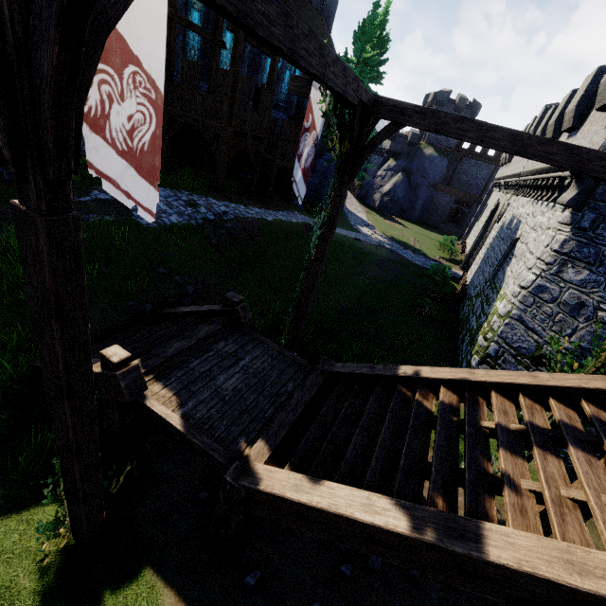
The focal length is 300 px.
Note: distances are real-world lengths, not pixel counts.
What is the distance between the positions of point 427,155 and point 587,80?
125ft

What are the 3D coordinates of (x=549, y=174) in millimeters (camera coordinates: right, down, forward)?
(9972, -5187, 12250)

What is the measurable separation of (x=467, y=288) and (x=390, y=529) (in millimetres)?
19865

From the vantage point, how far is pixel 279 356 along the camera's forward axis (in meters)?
6.91

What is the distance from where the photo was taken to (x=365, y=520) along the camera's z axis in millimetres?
3281

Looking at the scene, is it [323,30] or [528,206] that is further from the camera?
[323,30]

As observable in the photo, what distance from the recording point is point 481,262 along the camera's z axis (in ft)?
66.5

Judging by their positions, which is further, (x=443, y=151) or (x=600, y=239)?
(x=443, y=151)

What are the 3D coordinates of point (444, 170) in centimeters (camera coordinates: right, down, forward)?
(2146, -2003, 4594)

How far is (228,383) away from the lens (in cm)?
583

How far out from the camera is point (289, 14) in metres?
3.00

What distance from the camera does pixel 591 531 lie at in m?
8.05

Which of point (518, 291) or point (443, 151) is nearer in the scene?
point (518, 291)

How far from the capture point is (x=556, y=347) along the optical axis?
632 centimetres

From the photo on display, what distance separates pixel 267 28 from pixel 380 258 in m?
20.9

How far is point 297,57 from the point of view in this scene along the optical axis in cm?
339

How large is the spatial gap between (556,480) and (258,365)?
494 centimetres

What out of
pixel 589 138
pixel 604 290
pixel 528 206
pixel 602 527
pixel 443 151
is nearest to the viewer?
pixel 602 527

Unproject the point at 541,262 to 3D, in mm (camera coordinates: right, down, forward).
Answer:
(7964, -1346, 10133)

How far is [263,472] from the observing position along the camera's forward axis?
420 cm

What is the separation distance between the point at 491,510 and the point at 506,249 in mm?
14577

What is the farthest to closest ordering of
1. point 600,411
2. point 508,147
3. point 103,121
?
point 508,147, point 600,411, point 103,121

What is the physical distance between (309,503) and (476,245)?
29699 mm
